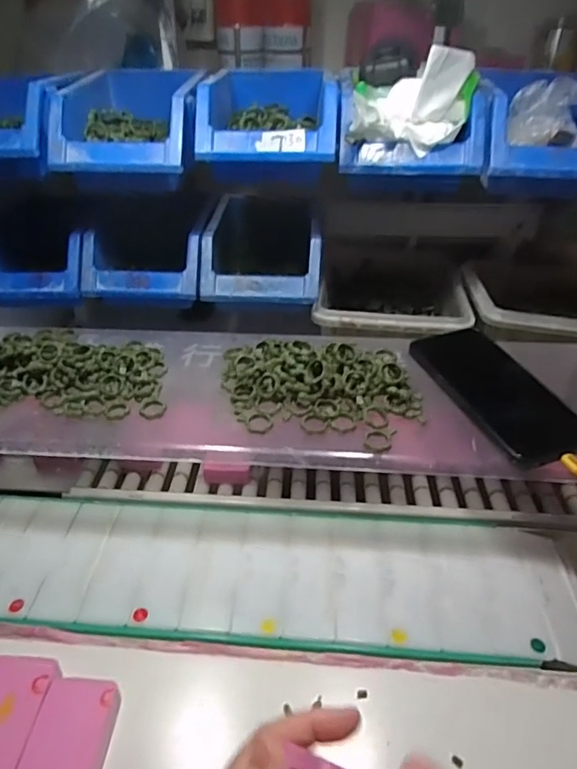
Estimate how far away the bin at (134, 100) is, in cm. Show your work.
Opposite edges: (48, 122), (184, 122)
Actual size ≈ 13.8 cm
Size in the image = 184 - 48 = 136 px
Focal length ≈ 540 px
Depth = focal length · actual size / size in the image = 540 · 13.8 / 136 = 54.8 cm
